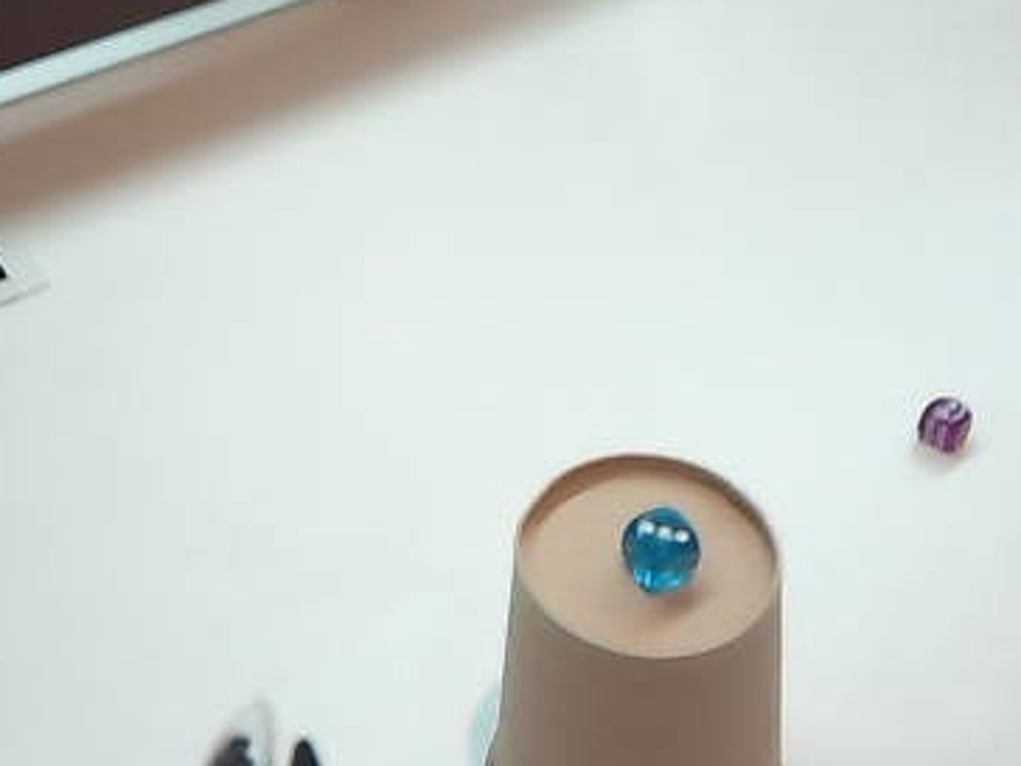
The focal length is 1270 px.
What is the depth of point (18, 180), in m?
0.56
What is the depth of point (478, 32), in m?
0.64
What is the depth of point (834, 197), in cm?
50.0
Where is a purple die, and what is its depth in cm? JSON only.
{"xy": [946, 419], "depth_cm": 38.5}
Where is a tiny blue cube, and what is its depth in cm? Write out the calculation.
Pixel: (660, 545)
Edge pixels: (642, 514), (678, 586)
Size in pixels = sqrt((678 - 642)**2 + (586 - 514)**2) = 80 px
Physical size ~ 1.5 cm
Distance from the camera = focal length * physical size / size in pixels = 1270 * 1.5 / 80 = 23.8 cm
